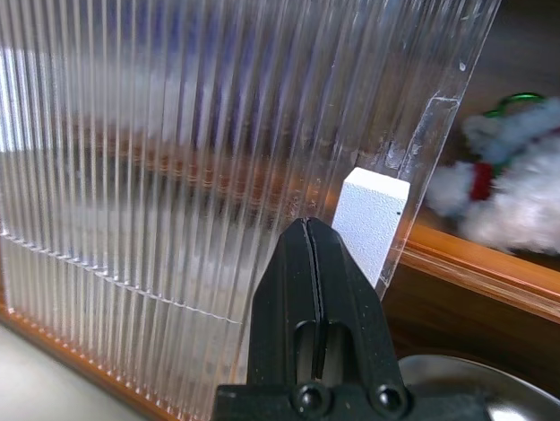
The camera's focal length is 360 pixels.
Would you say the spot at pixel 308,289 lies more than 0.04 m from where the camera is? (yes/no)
Yes
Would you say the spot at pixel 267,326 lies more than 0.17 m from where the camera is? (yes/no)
No
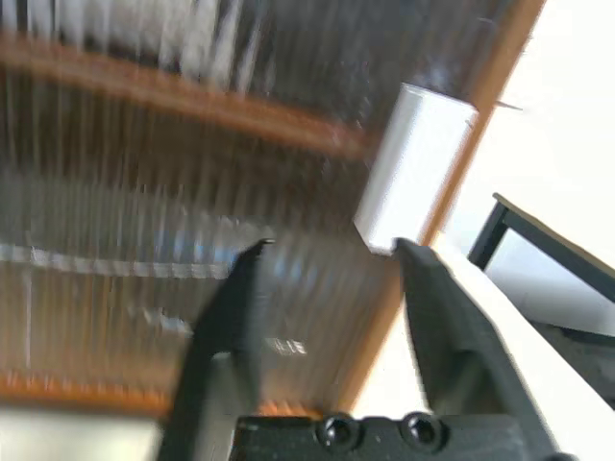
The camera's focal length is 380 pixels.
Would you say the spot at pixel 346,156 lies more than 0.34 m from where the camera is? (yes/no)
No
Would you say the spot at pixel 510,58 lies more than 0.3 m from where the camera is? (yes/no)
No
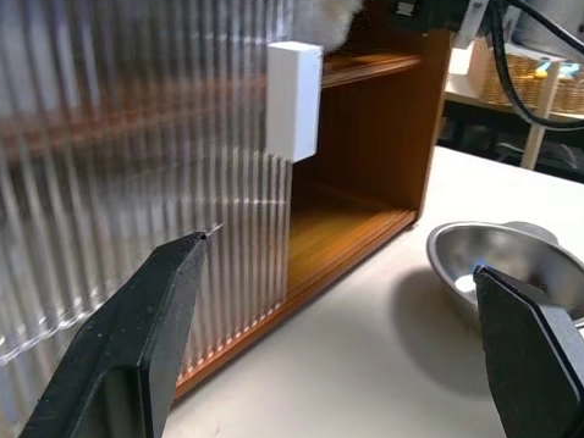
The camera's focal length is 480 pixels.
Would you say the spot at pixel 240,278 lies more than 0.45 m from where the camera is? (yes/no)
No
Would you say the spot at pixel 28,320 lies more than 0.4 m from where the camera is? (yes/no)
No
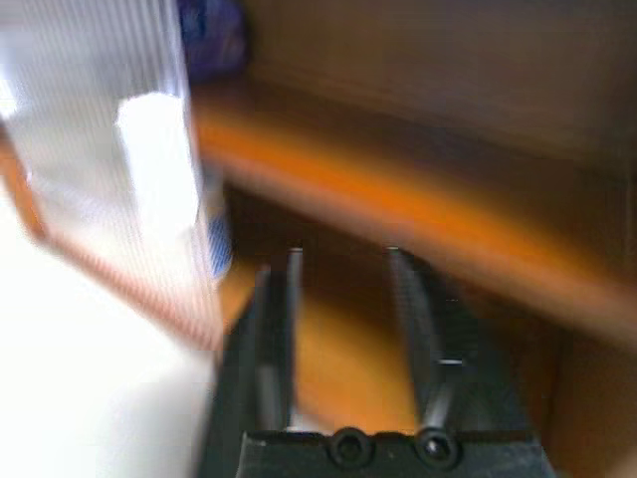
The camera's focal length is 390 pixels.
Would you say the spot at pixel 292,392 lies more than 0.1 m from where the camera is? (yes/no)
No
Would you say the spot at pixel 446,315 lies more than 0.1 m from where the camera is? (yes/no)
No
